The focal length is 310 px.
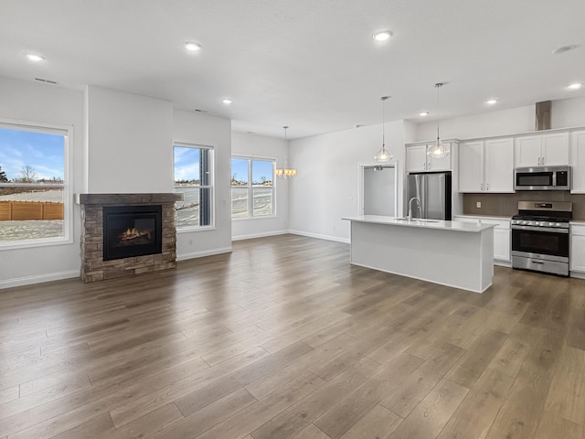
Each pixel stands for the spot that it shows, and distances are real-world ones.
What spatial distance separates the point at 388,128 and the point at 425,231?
3506 millimetres

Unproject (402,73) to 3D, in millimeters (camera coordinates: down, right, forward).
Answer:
(-2059, 1555, 4445)

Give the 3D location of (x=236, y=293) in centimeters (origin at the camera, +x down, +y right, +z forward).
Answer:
(104, -80, 445)

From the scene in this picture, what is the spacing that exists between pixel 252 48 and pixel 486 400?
158 inches

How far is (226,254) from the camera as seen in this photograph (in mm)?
7156

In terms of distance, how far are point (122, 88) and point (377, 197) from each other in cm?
589

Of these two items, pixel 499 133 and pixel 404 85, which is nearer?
pixel 404 85

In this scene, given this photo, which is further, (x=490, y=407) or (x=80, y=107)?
(x=80, y=107)

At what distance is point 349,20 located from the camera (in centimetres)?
306

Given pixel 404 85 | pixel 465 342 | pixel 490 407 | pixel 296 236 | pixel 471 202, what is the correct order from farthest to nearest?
pixel 296 236, pixel 471 202, pixel 404 85, pixel 465 342, pixel 490 407

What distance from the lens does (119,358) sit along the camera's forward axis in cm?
272

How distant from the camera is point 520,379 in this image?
7.94 ft

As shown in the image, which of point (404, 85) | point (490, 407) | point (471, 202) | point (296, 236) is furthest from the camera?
point (296, 236)

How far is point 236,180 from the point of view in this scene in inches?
359

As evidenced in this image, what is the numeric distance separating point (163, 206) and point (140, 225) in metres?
0.53

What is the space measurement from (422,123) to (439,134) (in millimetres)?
559

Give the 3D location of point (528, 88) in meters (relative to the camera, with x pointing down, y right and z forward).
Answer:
(-2.09, 3.76, 5.02)

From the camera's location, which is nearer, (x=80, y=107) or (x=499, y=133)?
(x=80, y=107)

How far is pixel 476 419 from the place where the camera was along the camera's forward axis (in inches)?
78.7

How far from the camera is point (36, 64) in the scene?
4.18 m

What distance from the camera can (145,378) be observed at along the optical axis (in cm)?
244

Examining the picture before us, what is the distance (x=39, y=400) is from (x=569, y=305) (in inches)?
218

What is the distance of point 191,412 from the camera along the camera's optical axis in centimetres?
207
